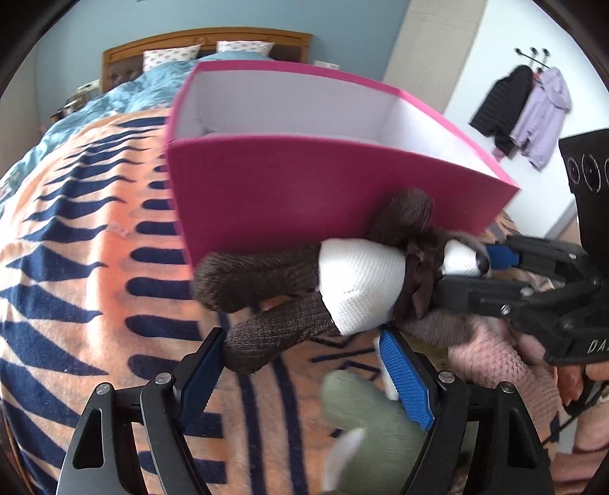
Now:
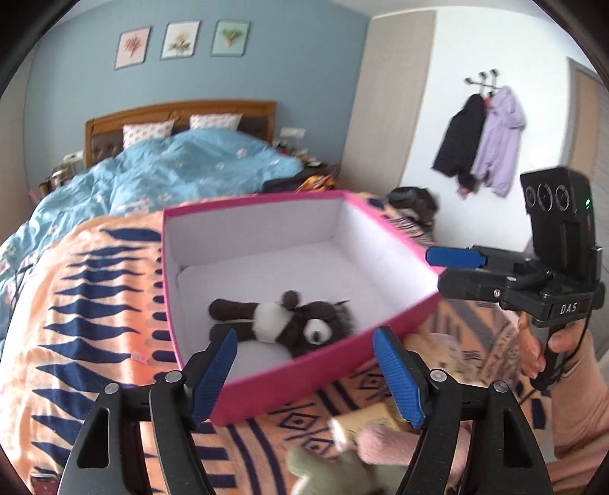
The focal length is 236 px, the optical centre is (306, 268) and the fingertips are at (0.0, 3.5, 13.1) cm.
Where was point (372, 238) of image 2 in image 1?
[428, 137]
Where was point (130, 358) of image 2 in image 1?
[105, 230]
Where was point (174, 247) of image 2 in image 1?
[201, 104]
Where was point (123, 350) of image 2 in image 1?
[100, 223]
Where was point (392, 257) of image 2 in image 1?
[451, 154]
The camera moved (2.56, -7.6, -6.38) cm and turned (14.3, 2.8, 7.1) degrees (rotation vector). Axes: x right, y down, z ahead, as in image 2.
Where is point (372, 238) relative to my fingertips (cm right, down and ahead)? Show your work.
Match in image 1: (428, 137)
Lens distortion: too large to triangulate
Depth ~ 35.2 cm
Right of the camera ~ 10.3 cm
Down from the camera ~ -4.8 cm
From the fingertips = (right, down, depth) - fingertips = (10.3, -4.8, 35.2) - (0.0, 3.5, 13.1) = (10.3, -8.3, 22.1) cm
Would the fingertips close on that exact spot? no
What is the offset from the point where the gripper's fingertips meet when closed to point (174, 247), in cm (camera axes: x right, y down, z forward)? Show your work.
Match in image 1: (201, 104)
Lens distortion: too large to triangulate
Depth ~ 29.4 cm
Right of the camera ~ -18.6 cm
Down from the camera ~ -3.1 cm
From the fingertips = (right, down, depth) - fingertips = (-18.6, -3.1, 29.4) - (0.0, 3.5, 13.1) = (-18.6, -6.6, 16.3) cm
Would the fingertips close on that exact spot? no
